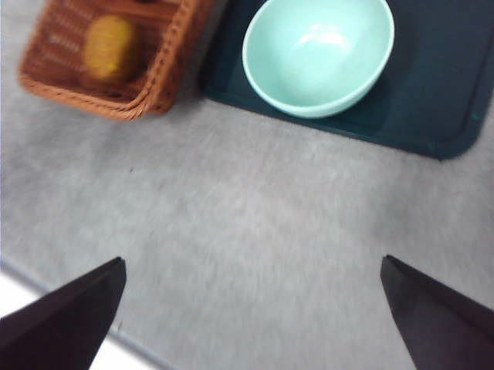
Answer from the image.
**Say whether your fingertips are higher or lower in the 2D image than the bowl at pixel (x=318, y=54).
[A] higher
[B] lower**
[B] lower

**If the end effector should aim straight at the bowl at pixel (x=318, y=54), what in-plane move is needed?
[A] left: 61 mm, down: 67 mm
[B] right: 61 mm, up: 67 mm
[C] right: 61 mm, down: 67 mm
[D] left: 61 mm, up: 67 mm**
[B] right: 61 mm, up: 67 mm

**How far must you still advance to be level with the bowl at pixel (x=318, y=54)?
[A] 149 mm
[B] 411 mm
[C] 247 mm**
[C] 247 mm

